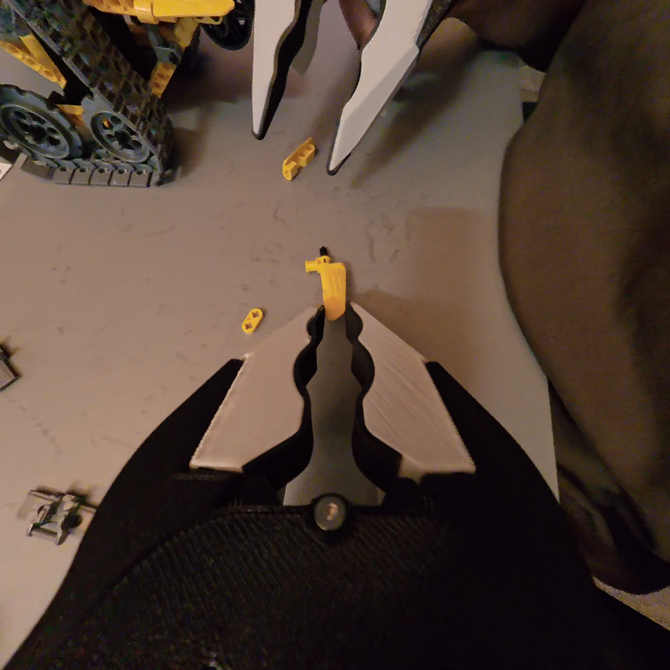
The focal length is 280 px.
Query: Can you tell how far the point at 159,251 is from the camera? Answer in centimetres. Digits only.
Result: 17.6
Query: What is the depth value of the point at 28,55? Answer in centimetres. Digits only.
Result: 17.5
Query: Give me the depth of the point at 33,120. Answer in centimetres. Digits only.
Result: 16.4
Query: does the point at 418,605 exceed 10 cm in distance from the camera
Answer yes or no.
Result: No
Query: Measure how far the point at 159,251 and the point at 296,307 are from each other. Answer in centimetres. Digits only.
Result: 9.4
Query: How much distance separates the camera from the point at 365,254? Answer in centimetres. Digits only.
Result: 18.5
Query: For this image, determine the depth of the point at 322,225. Answer in centimetres. Digits only.
Result: 19.1
